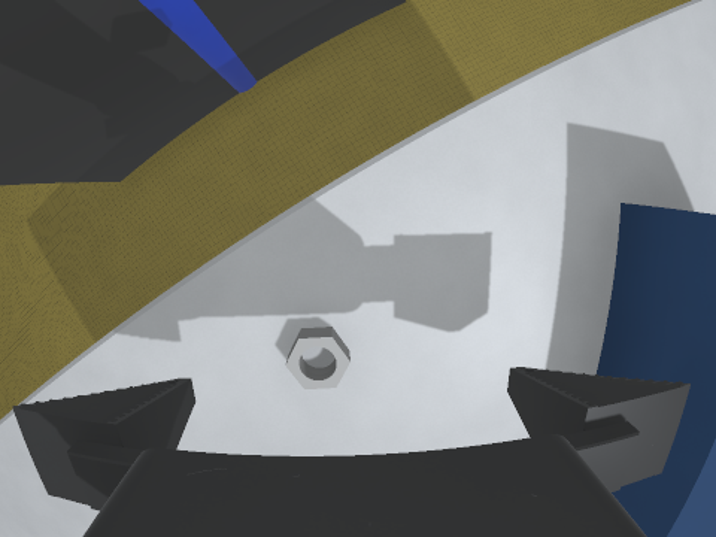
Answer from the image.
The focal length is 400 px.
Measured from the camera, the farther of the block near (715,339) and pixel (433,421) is pixel (433,421).
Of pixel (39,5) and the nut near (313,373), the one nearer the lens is the nut near (313,373).
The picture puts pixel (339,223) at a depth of 13 cm.
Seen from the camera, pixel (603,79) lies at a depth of 13 cm.
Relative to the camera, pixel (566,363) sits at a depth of 15 cm.
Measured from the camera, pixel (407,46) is 67 cm away.
